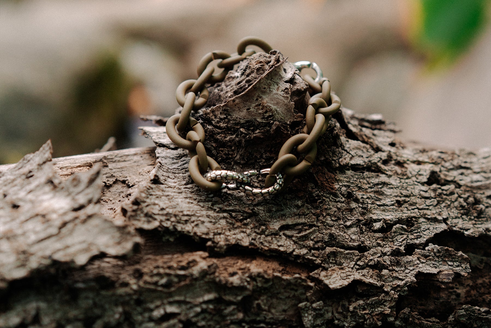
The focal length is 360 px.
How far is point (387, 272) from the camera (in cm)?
13.9
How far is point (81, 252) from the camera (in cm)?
11.2
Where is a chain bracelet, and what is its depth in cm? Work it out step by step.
Position in the image: (284, 159)
Edge pixels: (165, 125), (326, 126)
Apparent size = √((326 − 165)² + (126 − 125)²) = 161 px
Actual size ≈ 6.3 cm
Depth = focal length × actual size / apparent size = 360 × 6.3 / 161 = 14.1 cm
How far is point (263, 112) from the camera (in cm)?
14.4
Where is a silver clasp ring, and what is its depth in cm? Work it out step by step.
Position in the image: (310, 66)
Edge pixels: (297, 61), (323, 76)
Apparent size = √((323 − 297)² + (76 − 61)²) = 30 px
Actual size ≈ 1.4 cm
Depth = focal length × actual size / apparent size = 360 × 1.4 / 30 = 16.8 cm
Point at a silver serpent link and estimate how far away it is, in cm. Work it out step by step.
Position in the image: (245, 181)
Edge pixels: (203, 175), (282, 186)
Apparent size = √((282 − 203)² + (186 − 175)²) = 80 px
Actual size ≈ 3.0 cm
Depth = focal length × actual size / apparent size = 360 × 3.0 / 80 = 13.5 cm
